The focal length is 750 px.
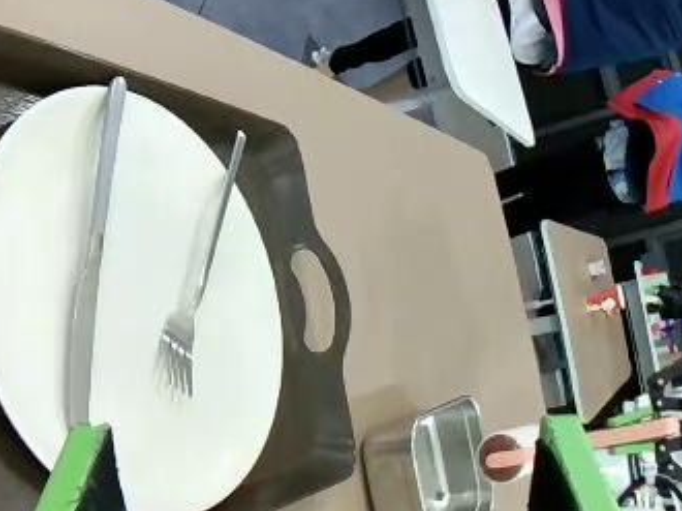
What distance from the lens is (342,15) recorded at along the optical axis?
298.7cm

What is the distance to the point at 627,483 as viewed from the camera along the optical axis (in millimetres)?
2017

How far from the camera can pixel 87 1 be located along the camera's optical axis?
0.466m

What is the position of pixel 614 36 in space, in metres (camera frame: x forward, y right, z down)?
(2.155, 0.852, -0.671)

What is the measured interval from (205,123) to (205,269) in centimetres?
11.1

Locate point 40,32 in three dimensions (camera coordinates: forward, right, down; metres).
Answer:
(0.423, -0.185, -0.137)

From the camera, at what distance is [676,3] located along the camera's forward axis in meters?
2.025

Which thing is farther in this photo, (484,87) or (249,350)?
(484,87)

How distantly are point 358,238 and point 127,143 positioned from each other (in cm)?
33.5

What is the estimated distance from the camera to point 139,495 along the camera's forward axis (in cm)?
37.9

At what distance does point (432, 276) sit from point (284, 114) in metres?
0.315

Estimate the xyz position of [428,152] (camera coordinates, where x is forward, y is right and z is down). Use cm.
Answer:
(98.2, 11.7, -13.6)

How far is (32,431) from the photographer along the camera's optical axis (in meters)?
0.334

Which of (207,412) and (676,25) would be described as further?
(676,25)

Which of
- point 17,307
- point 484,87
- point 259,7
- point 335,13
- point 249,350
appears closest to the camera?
point 17,307

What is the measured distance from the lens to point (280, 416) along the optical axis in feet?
1.780

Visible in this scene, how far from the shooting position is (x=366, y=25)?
320.9cm

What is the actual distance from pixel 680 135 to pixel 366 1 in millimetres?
1501

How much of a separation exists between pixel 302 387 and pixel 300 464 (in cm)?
6.2

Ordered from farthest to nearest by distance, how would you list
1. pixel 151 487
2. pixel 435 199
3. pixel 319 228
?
pixel 435 199 > pixel 319 228 > pixel 151 487

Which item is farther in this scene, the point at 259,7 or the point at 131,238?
the point at 259,7

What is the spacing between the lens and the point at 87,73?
1.391ft

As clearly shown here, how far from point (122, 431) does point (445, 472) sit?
0.455 meters
